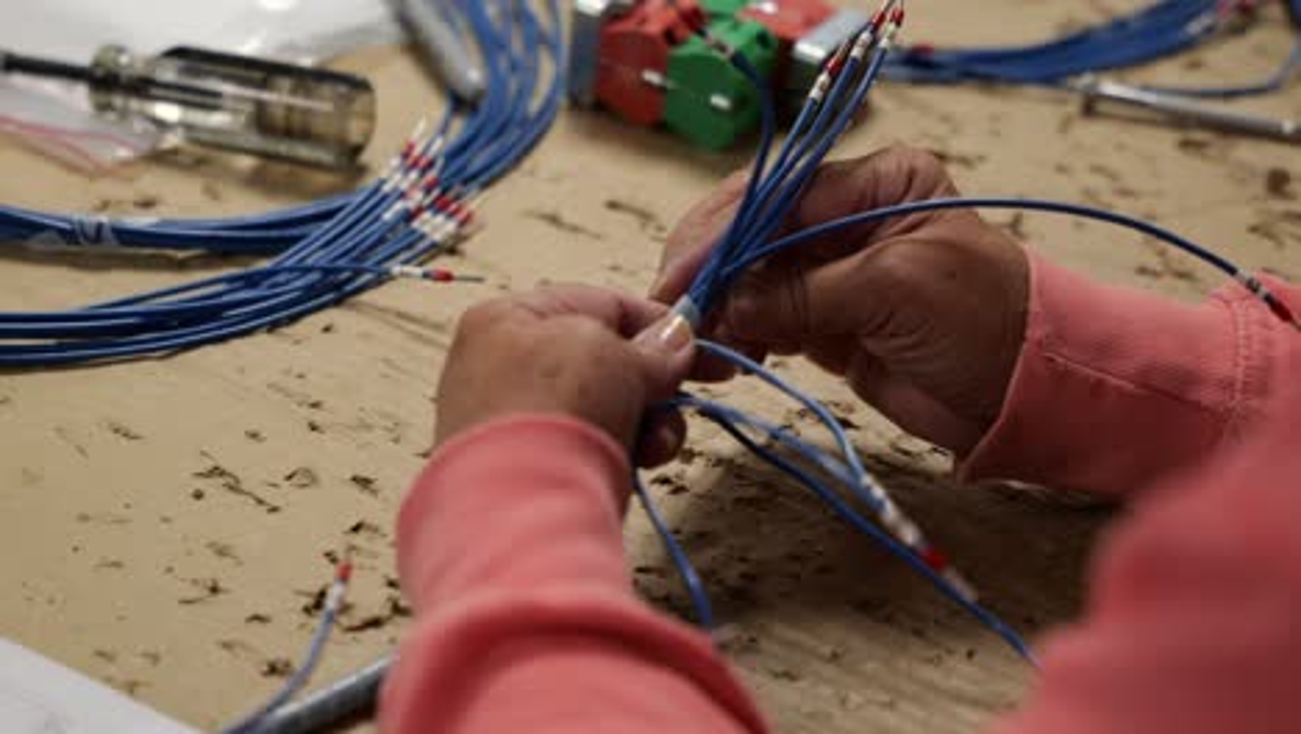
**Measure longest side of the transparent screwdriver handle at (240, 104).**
About 10 centimeters.

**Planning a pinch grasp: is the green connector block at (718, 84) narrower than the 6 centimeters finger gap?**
Yes.

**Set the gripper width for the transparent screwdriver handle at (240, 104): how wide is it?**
About 3 centimeters.

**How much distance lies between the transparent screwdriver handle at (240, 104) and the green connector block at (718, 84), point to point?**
About 17 centimeters.

